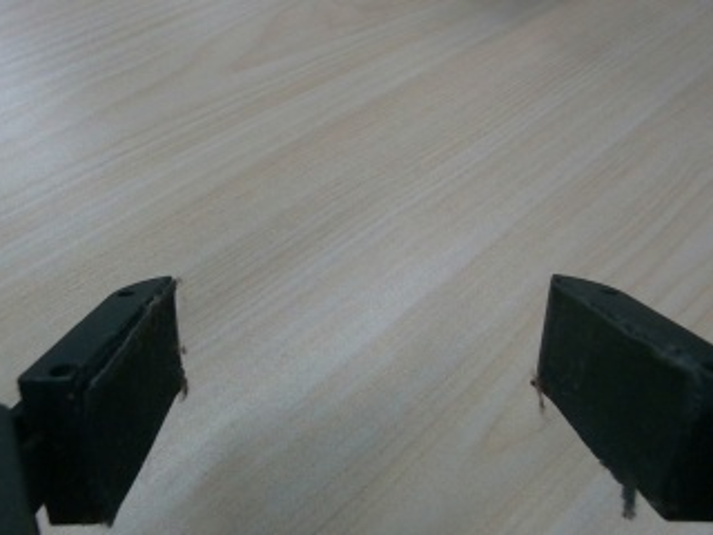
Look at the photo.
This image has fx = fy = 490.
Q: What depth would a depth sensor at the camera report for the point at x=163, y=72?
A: About 200 mm
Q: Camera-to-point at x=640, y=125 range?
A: About 218 mm
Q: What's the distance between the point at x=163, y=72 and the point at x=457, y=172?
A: About 130 mm
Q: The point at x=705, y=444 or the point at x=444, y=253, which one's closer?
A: The point at x=705, y=444
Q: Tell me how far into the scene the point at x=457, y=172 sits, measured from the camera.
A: About 189 mm
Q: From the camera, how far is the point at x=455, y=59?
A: About 229 mm
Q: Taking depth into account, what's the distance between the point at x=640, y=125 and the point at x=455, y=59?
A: About 86 mm
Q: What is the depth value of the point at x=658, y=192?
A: About 196 mm
